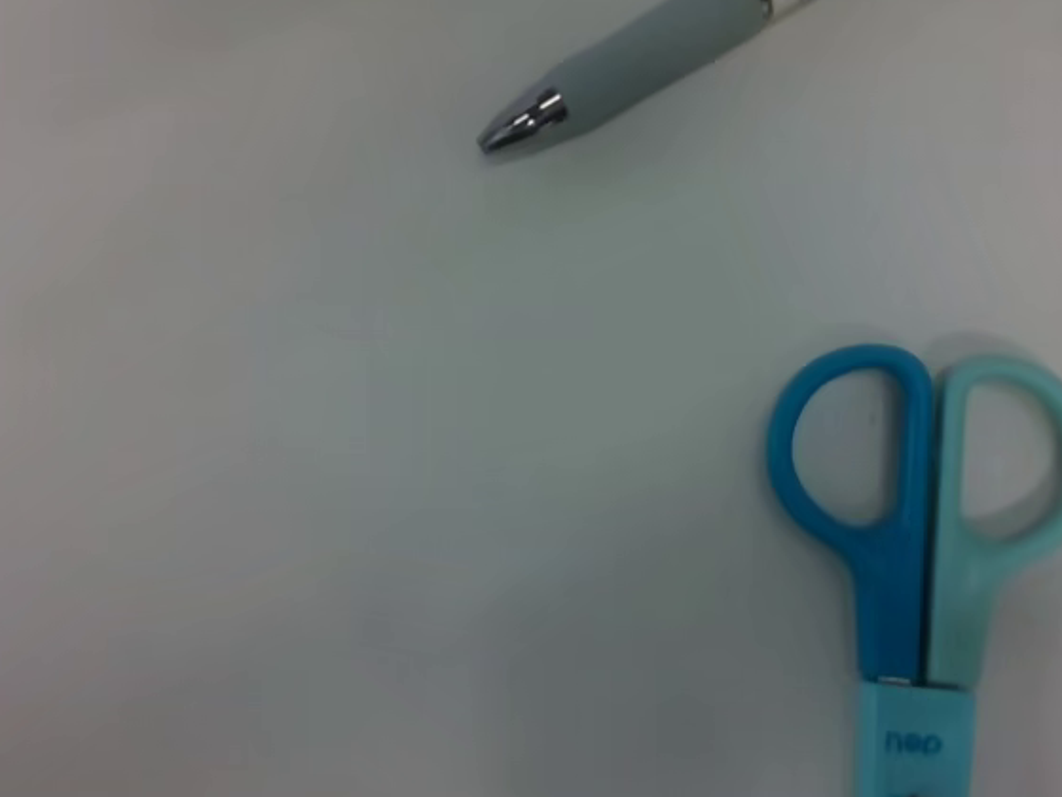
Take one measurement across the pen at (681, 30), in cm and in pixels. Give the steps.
True span ≈ 1.2 cm
Endpoints: (664, 2), (701, 64)
Span in the image = sqrt((701 - 664)^2 + (64 - 2)^2) = 72 px
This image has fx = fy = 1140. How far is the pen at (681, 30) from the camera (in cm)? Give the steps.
Distance = focal length * true span / span in the image = 1140 * 1.2 / 72 = 19.0 cm
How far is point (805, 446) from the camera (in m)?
0.193
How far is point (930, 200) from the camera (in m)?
0.197
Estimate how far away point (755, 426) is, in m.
0.195
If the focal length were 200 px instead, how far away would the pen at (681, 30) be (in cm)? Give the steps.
Distance = focal length * true span / span in the image = 200 * 1.2 / 72 = 3.3 cm
